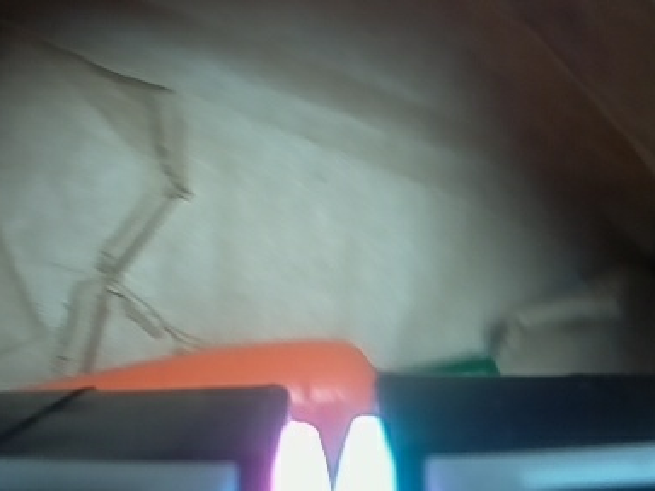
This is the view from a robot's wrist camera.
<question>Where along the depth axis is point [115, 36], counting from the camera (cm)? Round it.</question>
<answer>Roughly 15 cm from the viewpoint.</answer>
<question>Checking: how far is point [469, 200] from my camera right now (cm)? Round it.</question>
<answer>Roughly 17 cm from the viewpoint.</answer>
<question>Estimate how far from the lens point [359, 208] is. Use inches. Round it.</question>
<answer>Maybe 6 in.</answer>
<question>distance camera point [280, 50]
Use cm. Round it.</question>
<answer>It's 16 cm away.</answer>
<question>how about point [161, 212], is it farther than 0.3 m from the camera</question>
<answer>No</answer>
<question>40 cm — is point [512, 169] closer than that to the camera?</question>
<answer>Yes</answer>
